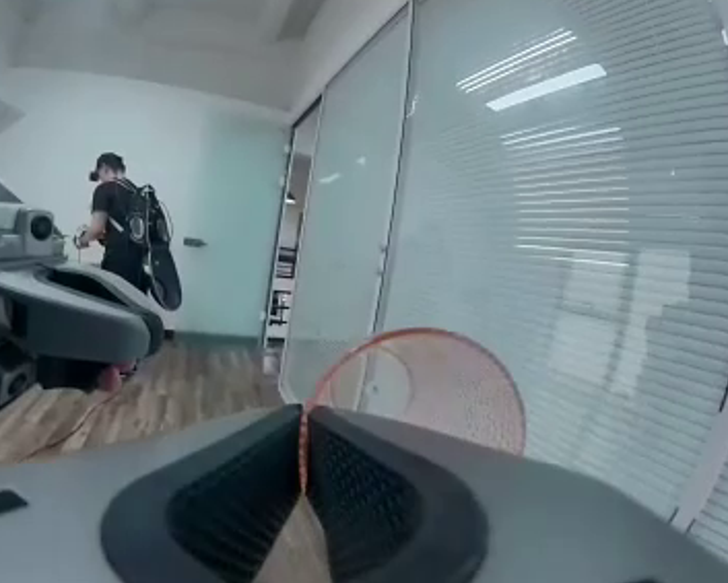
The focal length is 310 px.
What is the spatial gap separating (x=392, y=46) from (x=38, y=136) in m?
3.200

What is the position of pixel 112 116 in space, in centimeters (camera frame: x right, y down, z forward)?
(-230.6, -161.9, 205.8)

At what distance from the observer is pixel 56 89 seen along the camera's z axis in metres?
1.714

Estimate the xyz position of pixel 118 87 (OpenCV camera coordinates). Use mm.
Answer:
(-2271, -1920, 2020)

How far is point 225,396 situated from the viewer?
2.072 meters

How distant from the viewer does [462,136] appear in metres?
0.943

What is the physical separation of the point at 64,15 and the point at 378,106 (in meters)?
3.468

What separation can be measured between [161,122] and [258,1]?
60.95 inches

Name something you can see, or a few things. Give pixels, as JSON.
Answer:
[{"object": "translucent cup", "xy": [429, 384]}]

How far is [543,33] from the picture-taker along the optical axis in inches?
25.64

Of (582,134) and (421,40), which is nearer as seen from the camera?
(582,134)

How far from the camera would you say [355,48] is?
1.604m

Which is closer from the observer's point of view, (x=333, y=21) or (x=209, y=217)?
(x=333, y=21)

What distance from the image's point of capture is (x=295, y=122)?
2729 mm

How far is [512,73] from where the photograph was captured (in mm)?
758

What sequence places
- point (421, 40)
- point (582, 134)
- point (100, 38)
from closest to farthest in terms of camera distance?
point (582, 134), point (421, 40), point (100, 38)

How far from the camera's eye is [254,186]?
2829mm

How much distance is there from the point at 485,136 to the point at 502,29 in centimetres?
36.4
